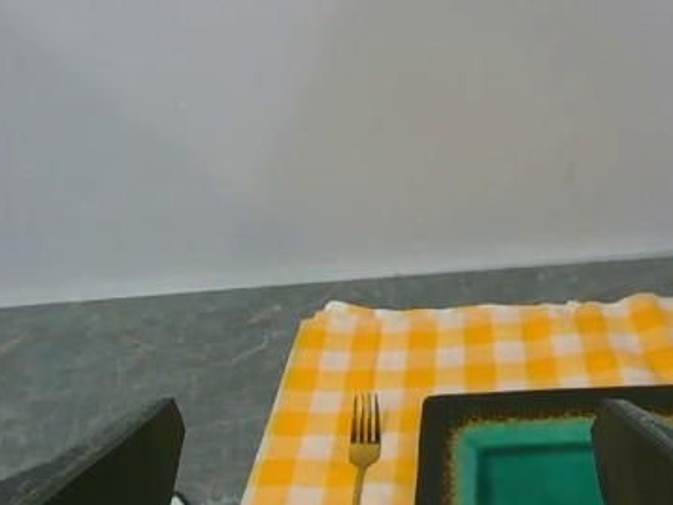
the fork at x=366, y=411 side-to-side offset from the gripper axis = Left by 1.8 centimeters
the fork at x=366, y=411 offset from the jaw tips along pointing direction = 24.2 centimeters
